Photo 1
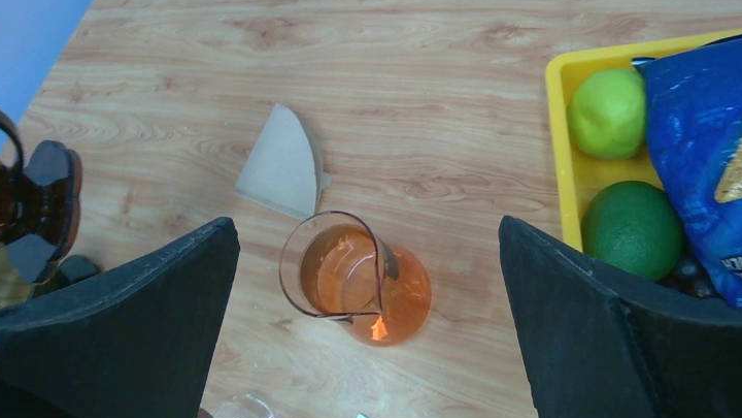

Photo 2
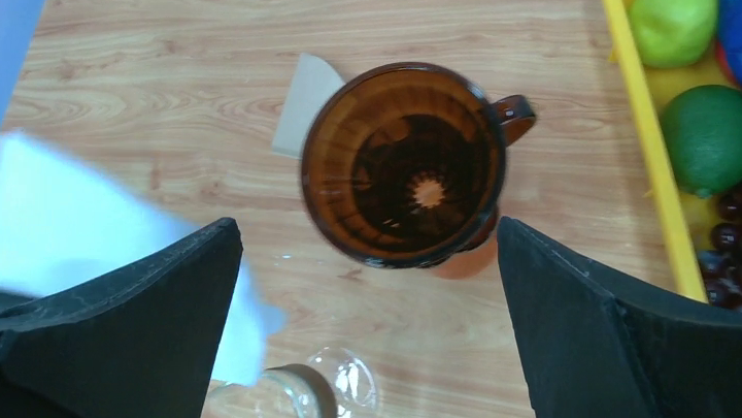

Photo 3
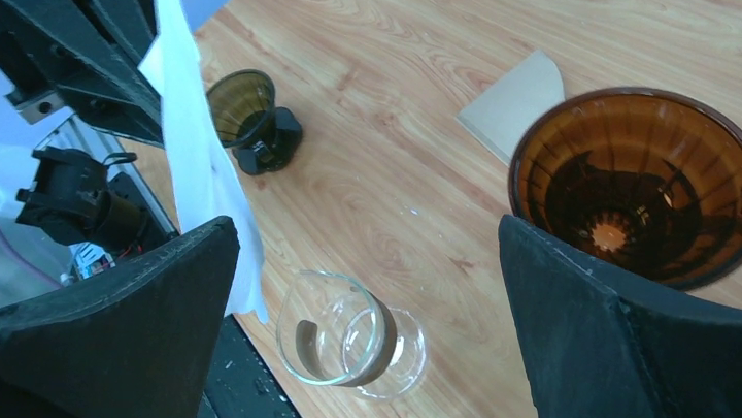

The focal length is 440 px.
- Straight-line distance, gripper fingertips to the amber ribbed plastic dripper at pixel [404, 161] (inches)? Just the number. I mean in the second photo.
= 5.3
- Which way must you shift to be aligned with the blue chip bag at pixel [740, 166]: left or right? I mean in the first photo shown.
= right
